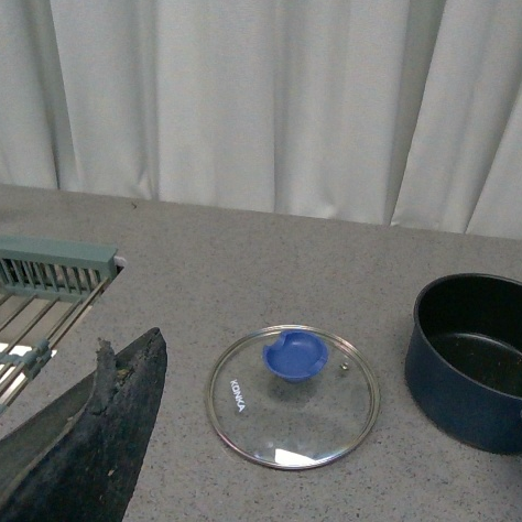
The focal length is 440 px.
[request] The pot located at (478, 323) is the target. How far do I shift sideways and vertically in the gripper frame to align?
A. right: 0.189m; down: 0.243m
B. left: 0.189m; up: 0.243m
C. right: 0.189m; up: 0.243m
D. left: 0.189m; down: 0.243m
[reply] A
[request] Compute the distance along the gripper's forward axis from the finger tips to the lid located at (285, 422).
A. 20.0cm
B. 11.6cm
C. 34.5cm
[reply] A
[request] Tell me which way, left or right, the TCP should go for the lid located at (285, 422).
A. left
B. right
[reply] A
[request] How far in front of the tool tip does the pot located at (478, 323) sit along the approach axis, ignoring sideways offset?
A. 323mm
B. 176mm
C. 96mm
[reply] A
